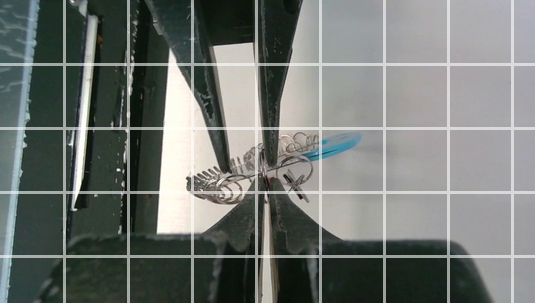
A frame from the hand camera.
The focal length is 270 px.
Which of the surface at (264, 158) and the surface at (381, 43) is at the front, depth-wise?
the surface at (264, 158)

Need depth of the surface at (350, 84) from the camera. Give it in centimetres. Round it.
32 centimetres

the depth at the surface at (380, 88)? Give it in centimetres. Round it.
32 centimetres

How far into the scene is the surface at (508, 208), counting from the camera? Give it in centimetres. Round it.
31 centimetres

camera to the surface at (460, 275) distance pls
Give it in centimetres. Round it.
3 centimetres

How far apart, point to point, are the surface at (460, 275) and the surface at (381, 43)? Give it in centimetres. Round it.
35 centimetres

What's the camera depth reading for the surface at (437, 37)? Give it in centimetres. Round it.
33 centimetres

